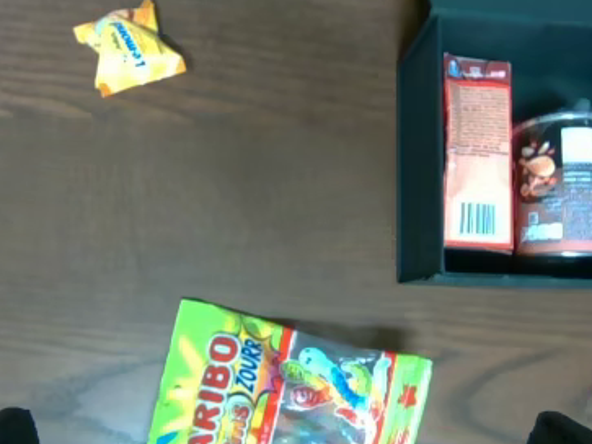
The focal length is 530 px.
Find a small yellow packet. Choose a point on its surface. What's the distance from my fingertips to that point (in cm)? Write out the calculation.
Where the fingertips would meet: at (273, 438), depth ≈ 9.5 cm
Small yellow packet: at (137, 61), depth ≈ 38.0 cm
Forward = object depth − fingertip depth = 38.0 − 9.5 = 28.5 cm
Right of the fingertips ≈ -10.0 cm
Down from the fingertips ≈ -17.0 cm
Distance = √(forward² + right² + down²) = √(28.5² + (-10.0)² + (-17.0)²) = 34.7 cm
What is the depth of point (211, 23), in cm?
42.7
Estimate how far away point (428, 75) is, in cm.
37.4
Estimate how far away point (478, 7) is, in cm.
36.3
